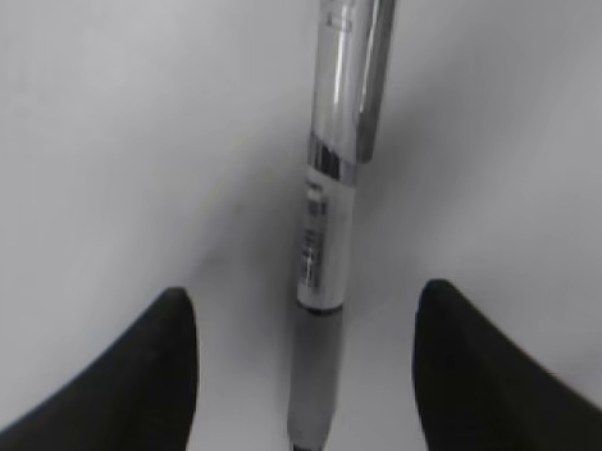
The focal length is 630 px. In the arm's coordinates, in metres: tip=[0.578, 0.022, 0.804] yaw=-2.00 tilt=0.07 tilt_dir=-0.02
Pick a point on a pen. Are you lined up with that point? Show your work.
Pen: at (357, 0)
Spot straight below the gripper: (309, 269)
Offset right in the image ≈ 0.010 m
Offset up in the image ≈ 0.060 m
Image right, in the arm's axes = (cos(yaw), sin(yaw)) = (cos(-2.00), sin(-2.00)) = (-0.416, -0.909)
Image up, in the arm's axes = (-sin(yaw), cos(yaw)) = (0.909, -0.416)
Move = offset right × image right + offset up × image up = 0.010 × (-0.416, -0.909) + 0.060 × (0.909, -0.416) = (0.050, -0.034) m
Goal = tip + move = (0.578, 0.022) + (0.050, -0.034) = (0.628, -0.012) m
Length of the move = √(0.050² + (-0.034)²) = 0.060 m
Lined up (within 0.02 m)? 0.060 ≥ 0.02, so no
